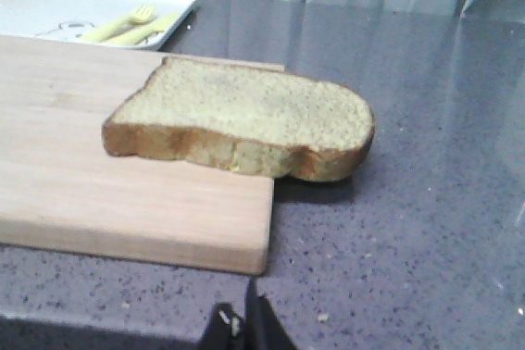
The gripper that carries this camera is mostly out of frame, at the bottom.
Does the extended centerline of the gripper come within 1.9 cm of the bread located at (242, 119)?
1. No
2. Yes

1.

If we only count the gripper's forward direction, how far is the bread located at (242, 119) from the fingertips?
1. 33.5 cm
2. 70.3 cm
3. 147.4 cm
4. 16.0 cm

4.

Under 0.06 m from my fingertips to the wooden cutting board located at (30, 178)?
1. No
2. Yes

1.

